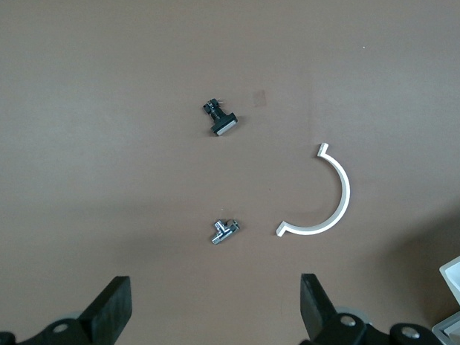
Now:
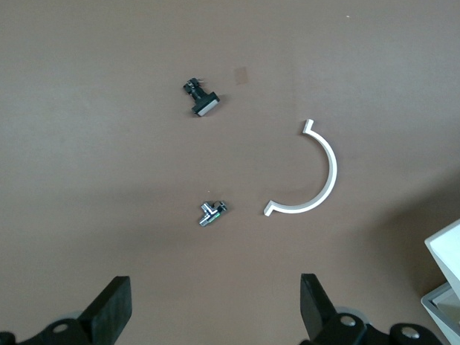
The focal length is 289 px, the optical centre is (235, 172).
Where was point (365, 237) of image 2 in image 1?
[376, 262]
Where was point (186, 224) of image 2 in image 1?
[198, 241]
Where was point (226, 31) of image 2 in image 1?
[247, 56]
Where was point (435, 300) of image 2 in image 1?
[447, 329]
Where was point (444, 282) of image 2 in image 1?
[458, 310]
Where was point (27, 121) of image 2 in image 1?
[49, 133]
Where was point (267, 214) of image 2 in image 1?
[279, 234]
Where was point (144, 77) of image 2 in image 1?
[166, 96]
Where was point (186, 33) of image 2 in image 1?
[208, 56]
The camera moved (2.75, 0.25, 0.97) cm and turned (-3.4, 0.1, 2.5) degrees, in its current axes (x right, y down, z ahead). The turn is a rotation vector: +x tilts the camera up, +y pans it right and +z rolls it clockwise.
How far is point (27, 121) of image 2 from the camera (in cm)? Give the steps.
Match in image 1: (49, 133)
Lens distortion: small
With the camera's turn undone = (49, 133) rotated by (3.4, -0.1, -2.5) degrees = (45, 124)
Parallax in x = 45 − 27 = 18 px
Pixels from centre = 45 − 235 = -190 px
Depth = (focal length × move right − pixels from centre × move ahead) ÷ parallax = (289 × 2.75 − (-190) × 0.97) ÷ 18 = (794.75 − (-184.3)) ÷ 18 = 979.05 ÷ 18 = 54.4 cm
